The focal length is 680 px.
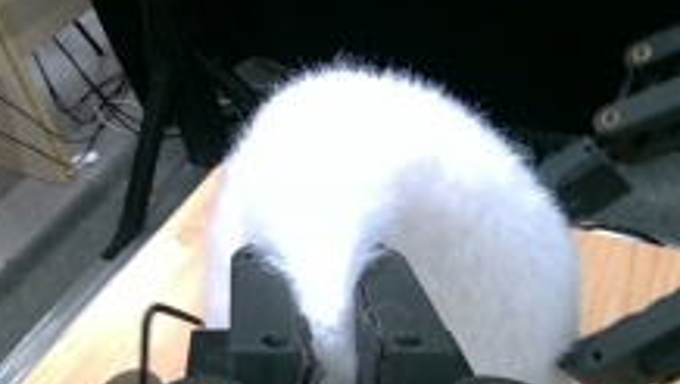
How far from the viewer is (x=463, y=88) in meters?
1.449

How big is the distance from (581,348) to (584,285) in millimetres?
295

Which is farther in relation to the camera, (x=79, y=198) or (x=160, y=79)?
(x=79, y=198)

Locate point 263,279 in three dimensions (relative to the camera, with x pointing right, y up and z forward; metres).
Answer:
(-0.011, -0.012, 0.096)

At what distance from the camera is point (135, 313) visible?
0.480 meters

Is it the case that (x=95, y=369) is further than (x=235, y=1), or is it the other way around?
(x=235, y=1)

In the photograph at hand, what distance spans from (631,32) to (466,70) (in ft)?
0.994

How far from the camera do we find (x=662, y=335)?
173mm

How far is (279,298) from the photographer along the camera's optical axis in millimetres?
90

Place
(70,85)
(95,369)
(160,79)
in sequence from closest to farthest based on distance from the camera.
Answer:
(95,369), (160,79), (70,85)

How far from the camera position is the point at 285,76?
1640mm

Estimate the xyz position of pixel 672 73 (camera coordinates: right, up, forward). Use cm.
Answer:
(9.6, 3.4, 21.7)

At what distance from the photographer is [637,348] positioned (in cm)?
17.4

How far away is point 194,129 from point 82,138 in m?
0.408

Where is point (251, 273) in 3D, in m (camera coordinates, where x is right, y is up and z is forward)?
(-0.013, -0.012, 0.098)

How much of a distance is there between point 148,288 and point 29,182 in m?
1.284

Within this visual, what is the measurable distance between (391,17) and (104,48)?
1.061 m

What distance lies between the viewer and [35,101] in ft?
4.877

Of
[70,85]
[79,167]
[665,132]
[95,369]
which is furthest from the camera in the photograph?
[70,85]

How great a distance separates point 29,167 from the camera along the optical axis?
1.602 m

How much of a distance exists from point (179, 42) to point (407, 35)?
1.487ft

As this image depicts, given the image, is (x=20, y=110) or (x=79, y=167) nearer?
(x=20, y=110)

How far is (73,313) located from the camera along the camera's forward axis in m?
1.252
